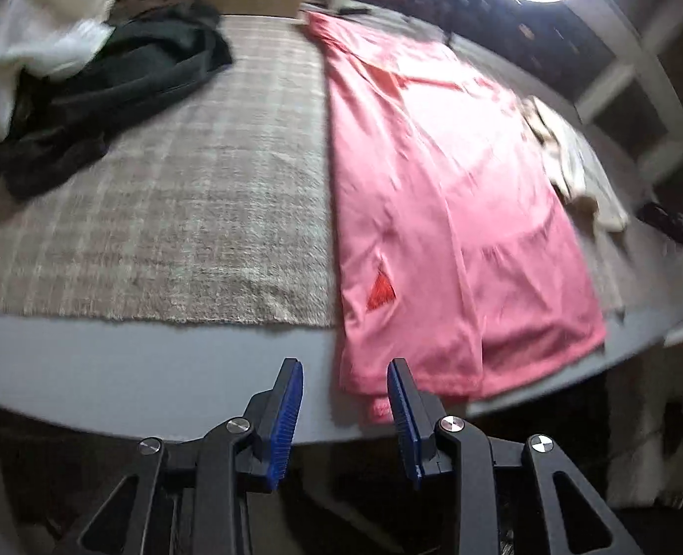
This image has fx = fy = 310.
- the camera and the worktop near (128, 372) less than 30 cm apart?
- Yes.
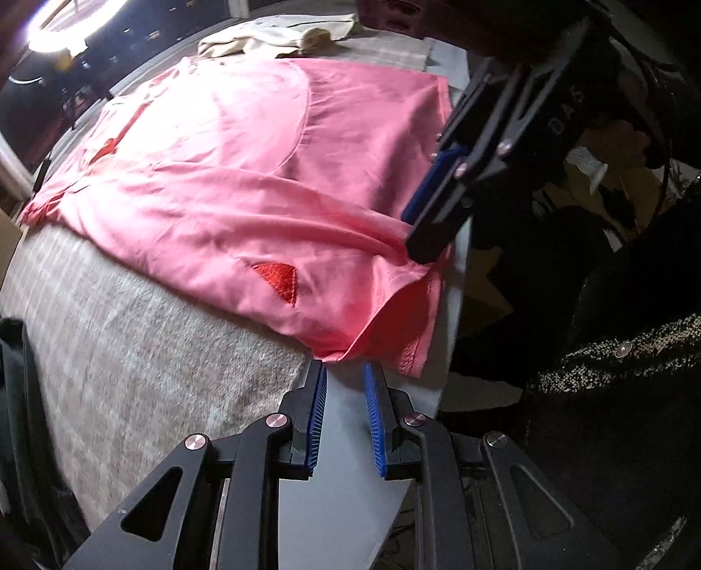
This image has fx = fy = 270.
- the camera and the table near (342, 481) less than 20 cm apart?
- Yes.
